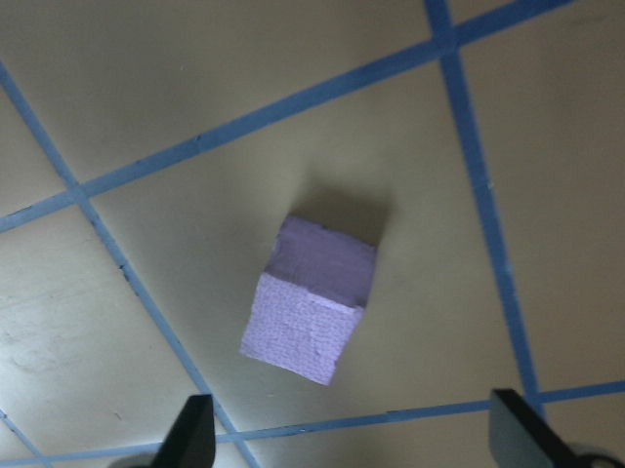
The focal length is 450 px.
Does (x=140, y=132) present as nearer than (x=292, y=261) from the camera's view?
No

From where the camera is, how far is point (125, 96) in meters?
0.250

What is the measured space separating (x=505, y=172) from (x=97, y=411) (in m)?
0.379

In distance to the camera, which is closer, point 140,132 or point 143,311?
point 140,132

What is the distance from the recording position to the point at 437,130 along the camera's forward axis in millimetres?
229

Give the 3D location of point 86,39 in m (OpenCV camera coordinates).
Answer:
(-0.122, -0.103, 0.238)

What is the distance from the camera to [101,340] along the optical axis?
0.348 meters

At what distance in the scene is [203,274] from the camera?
30.0 cm

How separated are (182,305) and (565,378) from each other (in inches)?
10.20

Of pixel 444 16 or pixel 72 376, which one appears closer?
pixel 444 16

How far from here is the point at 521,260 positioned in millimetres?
255

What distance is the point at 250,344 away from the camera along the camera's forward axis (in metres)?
0.241

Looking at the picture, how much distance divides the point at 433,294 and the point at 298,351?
9.3cm

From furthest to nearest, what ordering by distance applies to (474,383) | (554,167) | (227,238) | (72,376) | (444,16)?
(72,376) → (474,383) → (227,238) → (554,167) → (444,16)

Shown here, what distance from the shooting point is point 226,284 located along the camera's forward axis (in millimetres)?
300

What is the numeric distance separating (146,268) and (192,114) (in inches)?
4.60

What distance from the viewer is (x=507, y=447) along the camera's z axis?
13.1cm

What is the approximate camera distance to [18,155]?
0.921 ft

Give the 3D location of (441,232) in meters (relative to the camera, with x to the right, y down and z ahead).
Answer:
(0.071, -0.001, 0.256)

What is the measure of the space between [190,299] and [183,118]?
5.00 inches

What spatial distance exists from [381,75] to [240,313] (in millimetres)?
180

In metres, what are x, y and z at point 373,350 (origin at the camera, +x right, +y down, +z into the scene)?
(0.039, 0.080, 0.306)

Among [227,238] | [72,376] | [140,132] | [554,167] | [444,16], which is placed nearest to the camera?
[444,16]
